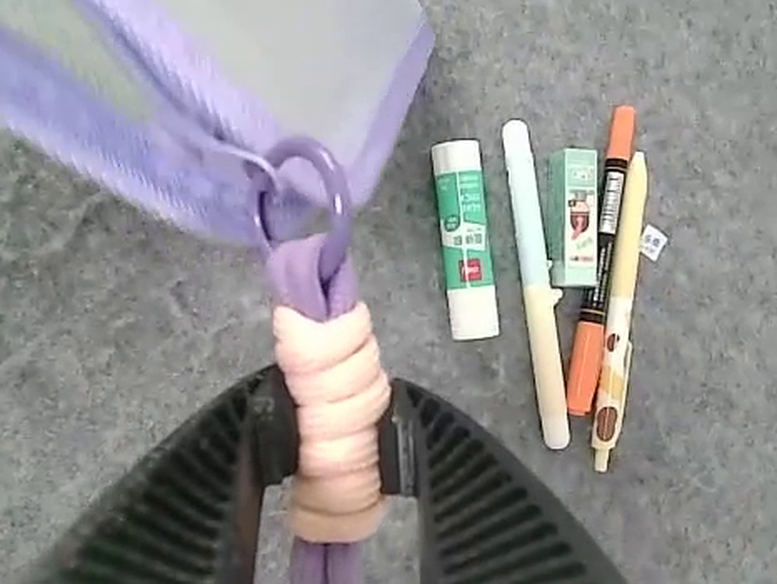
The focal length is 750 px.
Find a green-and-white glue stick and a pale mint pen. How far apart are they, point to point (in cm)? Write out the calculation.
Green-and-white glue stick: pixel (464, 239), depth ~ 30.5 cm
Pale mint pen: pixel (534, 284), depth ~ 32.2 cm
Offset in the image plane ~ 3.7 cm
Depth offset = 32.2 - 30.5 = 1.7 cm
Total distance = sqrt(offset in the image plane**2 + depth offset**2) = sqrt(3.7**2 + 1.7**2) = 4.1 cm
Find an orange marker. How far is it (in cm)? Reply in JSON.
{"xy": [601, 266], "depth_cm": 33.2}
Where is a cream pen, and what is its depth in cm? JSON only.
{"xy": [617, 314], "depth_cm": 33.5}
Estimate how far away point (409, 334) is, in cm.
31.4
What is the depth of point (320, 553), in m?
0.12
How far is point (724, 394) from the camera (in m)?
0.36
